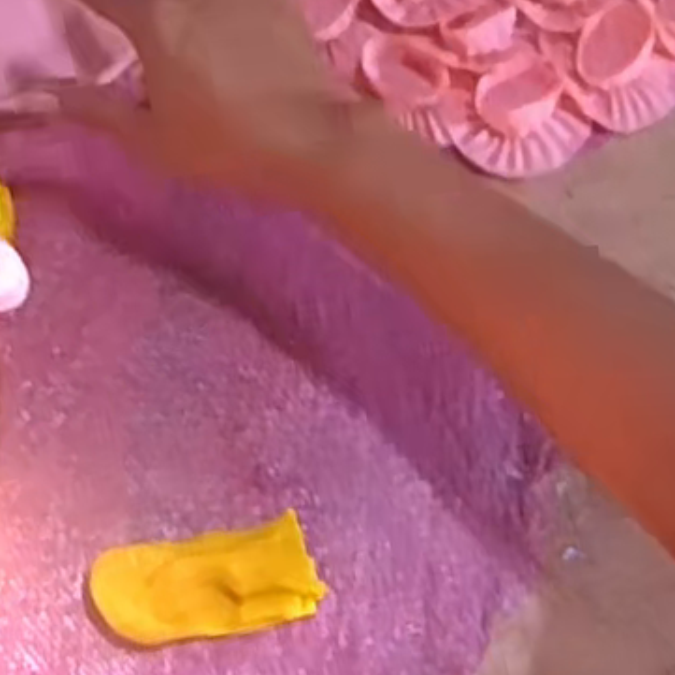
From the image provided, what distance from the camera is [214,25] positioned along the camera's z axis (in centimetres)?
51.6

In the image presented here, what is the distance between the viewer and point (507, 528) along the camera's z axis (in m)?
0.58

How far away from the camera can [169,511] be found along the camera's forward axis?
57.2cm

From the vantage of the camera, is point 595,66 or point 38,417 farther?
point 595,66

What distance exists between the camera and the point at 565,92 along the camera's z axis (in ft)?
2.13

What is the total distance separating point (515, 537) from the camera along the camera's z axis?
1.887 feet

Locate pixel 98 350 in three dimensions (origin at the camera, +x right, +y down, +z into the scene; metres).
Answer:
(-0.115, 0.007, 0.596)

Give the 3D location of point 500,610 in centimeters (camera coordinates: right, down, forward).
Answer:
(7.6, 12.7, 56.3)

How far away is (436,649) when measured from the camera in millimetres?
556

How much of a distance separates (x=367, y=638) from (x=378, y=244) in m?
0.18

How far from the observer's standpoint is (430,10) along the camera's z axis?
66.0cm

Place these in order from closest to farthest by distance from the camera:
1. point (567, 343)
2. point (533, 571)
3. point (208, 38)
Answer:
point (567, 343) < point (208, 38) < point (533, 571)

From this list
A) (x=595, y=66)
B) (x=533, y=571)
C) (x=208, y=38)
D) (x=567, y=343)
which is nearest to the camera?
(x=567, y=343)

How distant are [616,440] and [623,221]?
0.22 meters

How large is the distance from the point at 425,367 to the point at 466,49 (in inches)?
6.63

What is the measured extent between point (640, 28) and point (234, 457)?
312 mm

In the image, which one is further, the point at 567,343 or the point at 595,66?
the point at 595,66

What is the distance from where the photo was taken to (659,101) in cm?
65.9

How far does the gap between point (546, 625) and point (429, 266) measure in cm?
18.8

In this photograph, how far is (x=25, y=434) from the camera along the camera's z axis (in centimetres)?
58.0

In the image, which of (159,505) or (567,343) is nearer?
(567,343)

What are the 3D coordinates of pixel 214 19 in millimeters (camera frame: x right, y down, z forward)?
(-50, -128, 516)

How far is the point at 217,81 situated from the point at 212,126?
0.02 meters
